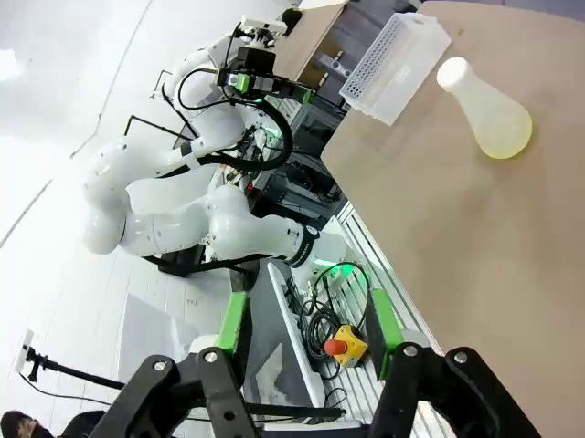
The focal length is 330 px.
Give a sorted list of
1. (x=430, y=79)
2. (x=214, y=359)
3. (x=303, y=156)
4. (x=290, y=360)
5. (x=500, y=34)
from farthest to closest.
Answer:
(x=303, y=156) → (x=290, y=360) → (x=430, y=79) → (x=500, y=34) → (x=214, y=359)

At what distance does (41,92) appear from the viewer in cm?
318.3

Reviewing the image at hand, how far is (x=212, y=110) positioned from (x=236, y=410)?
2.116 feet

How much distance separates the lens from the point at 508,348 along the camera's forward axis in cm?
34.2

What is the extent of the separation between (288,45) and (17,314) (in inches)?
97.27

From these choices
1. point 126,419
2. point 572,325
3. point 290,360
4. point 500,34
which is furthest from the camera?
point 290,360

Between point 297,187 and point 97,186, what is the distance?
1683mm

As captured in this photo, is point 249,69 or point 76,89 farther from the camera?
point 76,89

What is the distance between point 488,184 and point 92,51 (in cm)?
440.6

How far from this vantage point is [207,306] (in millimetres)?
2643

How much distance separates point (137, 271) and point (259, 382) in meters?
1.931

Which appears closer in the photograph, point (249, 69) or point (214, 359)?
point (214, 359)

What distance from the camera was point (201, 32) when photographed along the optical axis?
3426 millimetres

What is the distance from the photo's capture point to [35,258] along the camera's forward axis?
1.879 metres

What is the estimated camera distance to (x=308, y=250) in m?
0.891

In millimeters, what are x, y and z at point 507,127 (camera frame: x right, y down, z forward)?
(306, -140, 390)

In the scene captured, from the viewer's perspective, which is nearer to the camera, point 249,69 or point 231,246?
point 249,69

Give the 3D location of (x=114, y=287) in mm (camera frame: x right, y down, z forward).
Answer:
(-1331, 467, 2185)

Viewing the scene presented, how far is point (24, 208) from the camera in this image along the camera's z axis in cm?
215.3

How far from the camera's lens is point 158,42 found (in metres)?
3.351

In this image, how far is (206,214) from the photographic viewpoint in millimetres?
812

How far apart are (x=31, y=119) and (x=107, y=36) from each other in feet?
5.103

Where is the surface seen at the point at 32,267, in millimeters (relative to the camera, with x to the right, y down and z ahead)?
(-1835, 300, 1795)
